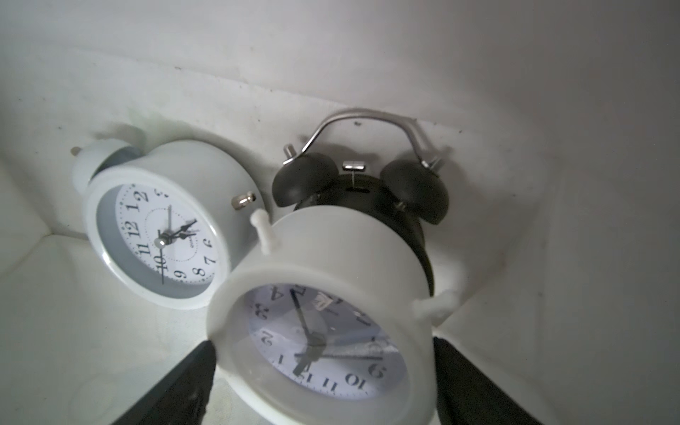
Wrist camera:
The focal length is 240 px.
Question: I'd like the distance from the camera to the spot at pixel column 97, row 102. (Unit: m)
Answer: 0.139 m

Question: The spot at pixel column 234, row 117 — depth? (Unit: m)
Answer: 0.135 m

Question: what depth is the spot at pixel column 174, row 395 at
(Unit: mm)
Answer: 68 mm

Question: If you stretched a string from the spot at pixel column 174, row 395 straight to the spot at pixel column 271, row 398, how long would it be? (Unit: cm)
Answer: 4.7 cm

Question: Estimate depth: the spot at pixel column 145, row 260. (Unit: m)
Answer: 0.143 m

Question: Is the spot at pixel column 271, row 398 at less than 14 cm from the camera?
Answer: yes

